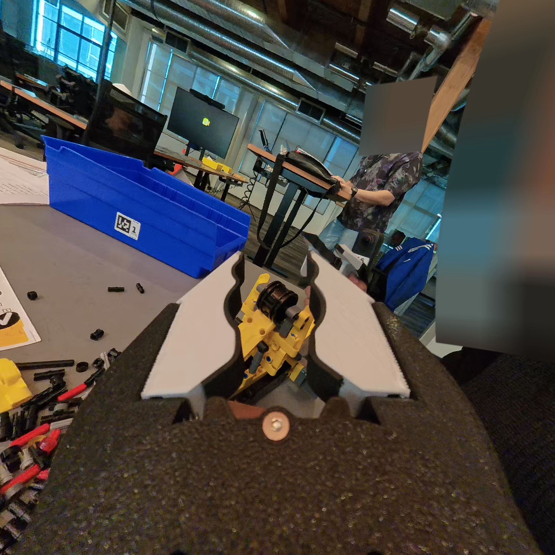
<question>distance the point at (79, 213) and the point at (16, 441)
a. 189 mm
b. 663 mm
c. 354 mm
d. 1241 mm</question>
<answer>c</answer>
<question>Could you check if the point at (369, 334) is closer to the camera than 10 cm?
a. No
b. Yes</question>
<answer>b</answer>
